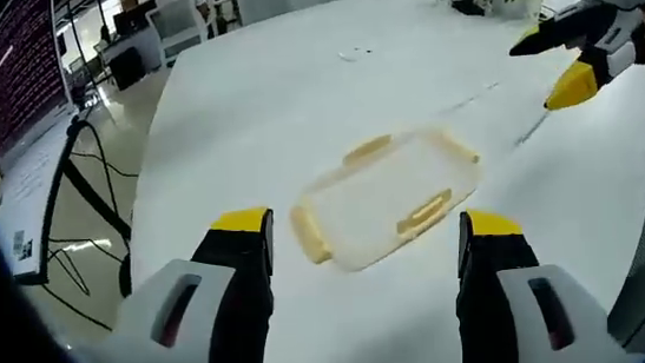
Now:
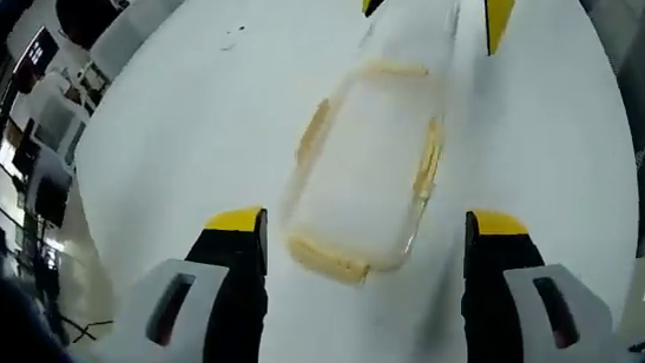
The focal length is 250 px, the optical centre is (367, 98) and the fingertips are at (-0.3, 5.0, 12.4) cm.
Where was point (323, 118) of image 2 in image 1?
[380, 146]
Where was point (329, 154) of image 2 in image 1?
[367, 174]
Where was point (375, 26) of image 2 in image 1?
[465, 105]
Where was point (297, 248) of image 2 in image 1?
[298, 215]
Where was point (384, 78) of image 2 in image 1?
[442, 146]
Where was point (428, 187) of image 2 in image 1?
[413, 234]
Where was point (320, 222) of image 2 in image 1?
[326, 209]
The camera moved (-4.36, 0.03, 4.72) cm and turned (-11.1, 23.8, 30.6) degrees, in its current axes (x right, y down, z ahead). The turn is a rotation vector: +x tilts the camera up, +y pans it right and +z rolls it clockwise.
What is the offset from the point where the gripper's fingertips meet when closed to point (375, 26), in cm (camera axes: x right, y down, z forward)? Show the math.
Same point in image 1: (465, 105)
Lens distortion: too large to triangulate
Depth by eye ~ 32.0 cm
Right of the camera ~ 1.1 cm
Down from the camera ~ -9.4 cm
From the fingertips = (right, down, depth) - fingertips = (1.1, -9.4, 32.0) - (-0.3, 5.0, 12.4) = (1.4, -14.4, 19.6) cm
Would the fingertips close on that exact spot? no
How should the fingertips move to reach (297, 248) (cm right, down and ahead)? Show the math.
Same point in image 1: (298, 215)
Lens distortion: too large to triangulate
Depth by eye ~ 16.7 cm
Right of the camera ~ -5.5 cm
Down from the camera ~ 11.9 cm
From the fingertips = (right, down, depth) - fingertips = (-5.5, 11.9, 16.7) - (-0.3, 5.0, 12.4) = (-5.2, 6.9, 4.3) cm
Would the fingertips close on that exact spot? no
